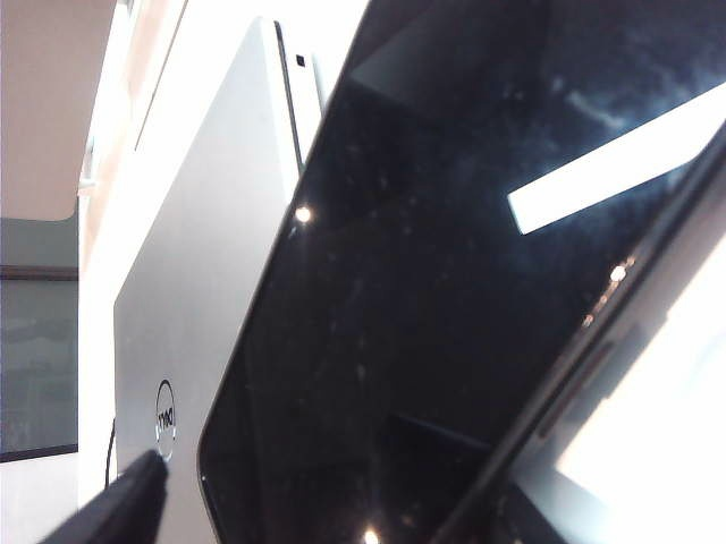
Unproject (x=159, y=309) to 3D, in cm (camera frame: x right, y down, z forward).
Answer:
(-10.1, 1.9, 24.9)

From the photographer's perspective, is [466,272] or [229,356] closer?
[466,272]

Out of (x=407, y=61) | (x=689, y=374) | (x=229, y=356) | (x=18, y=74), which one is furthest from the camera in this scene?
(x=18, y=74)

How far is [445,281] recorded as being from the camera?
9.0cm

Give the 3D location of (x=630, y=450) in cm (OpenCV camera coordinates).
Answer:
(4.0, 2.8, 8.0)

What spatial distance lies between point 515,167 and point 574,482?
53 mm

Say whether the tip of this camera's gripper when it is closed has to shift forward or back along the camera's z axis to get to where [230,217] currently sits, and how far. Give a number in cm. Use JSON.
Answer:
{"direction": "forward", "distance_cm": 7.5}

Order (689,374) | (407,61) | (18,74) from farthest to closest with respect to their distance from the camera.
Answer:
(18,74), (407,61), (689,374)

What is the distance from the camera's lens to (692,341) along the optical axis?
74 mm

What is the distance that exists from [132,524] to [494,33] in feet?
0.328

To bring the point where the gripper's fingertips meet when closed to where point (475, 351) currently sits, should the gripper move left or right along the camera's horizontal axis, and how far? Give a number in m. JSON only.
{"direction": "right", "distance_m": 0.026}

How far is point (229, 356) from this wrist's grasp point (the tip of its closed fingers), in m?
0.084

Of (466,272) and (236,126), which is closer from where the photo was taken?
(466,272)

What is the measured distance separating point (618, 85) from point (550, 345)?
1.45 inches

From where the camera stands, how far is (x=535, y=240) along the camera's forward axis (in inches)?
3.05

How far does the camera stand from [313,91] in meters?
0.166

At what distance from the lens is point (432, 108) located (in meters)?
0.095

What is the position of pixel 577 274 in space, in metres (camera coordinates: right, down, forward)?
(0.029, 0.001, 0.073)

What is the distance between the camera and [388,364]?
0.323 ft

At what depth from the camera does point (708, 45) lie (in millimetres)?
63

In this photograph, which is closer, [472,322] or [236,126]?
[472,322]

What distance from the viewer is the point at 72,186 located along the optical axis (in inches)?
29.35

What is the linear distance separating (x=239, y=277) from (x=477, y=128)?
0.326ft

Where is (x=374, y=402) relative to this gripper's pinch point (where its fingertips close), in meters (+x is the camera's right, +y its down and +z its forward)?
(0.010, -0.011, 0.005)

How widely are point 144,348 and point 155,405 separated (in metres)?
0.037

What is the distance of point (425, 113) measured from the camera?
0.096m
